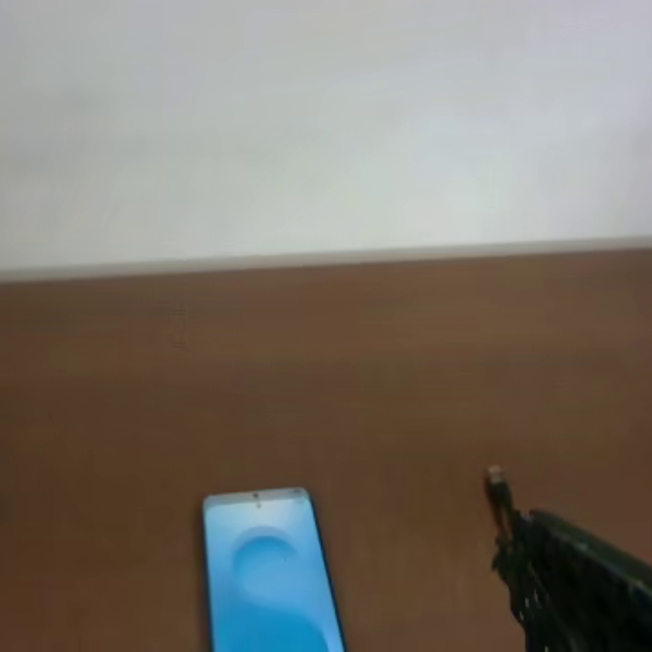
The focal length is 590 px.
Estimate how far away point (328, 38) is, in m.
0.483
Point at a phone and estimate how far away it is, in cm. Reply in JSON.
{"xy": [270, 594], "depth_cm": 35.3}
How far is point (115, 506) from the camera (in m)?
0.402
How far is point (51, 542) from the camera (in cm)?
38.2
